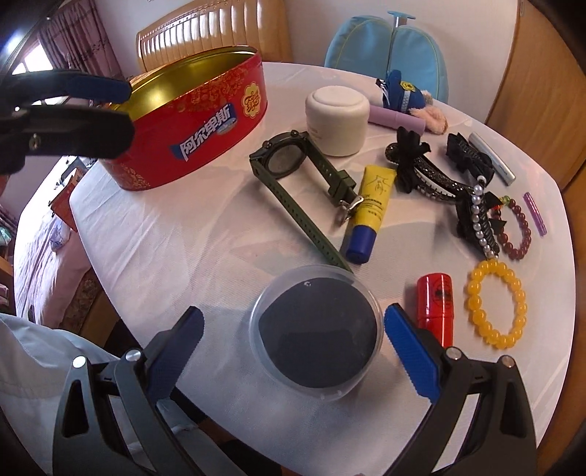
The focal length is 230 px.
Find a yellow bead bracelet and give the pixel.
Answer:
(473,298)

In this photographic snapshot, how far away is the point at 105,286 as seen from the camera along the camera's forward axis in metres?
0.160

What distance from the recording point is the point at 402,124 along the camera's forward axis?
208 millimetres

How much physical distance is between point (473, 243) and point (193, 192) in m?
0.261

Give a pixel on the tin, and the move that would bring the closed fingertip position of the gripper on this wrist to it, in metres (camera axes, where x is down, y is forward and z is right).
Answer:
[190, 121], offset (-0.151, 0.042, -0.099)

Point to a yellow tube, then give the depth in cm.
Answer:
(370, 205), 15.6 cm

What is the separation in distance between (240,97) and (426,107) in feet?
0.712

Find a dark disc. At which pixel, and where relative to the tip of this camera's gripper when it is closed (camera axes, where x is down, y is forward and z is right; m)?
(317, 331), offset (0.011, -0.014, 0.011)

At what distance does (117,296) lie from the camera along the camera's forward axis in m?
0.154

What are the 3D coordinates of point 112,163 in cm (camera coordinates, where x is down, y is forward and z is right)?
(-8.9, 17.4, -20.3)

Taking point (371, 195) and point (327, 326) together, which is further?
point (371, 195)

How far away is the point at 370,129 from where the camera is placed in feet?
0.736

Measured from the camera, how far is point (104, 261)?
17.4 centimetres

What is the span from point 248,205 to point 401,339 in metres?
0.152

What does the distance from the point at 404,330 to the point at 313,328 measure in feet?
0.163

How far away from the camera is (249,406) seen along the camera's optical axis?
0.114m

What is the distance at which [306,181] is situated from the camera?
0.630 ft

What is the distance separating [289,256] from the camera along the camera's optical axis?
0.527 ft

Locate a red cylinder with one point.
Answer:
(436,302)

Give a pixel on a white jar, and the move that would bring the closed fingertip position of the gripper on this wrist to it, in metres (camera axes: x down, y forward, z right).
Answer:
(337, 117), offset (-0.139, 0.031, 0.033)

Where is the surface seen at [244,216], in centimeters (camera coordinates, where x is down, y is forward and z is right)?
(-2.3, 18.1, -4.2)

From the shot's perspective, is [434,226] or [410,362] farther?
[434,226]

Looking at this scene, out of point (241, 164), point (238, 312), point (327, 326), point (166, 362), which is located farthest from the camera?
point (241, 164)
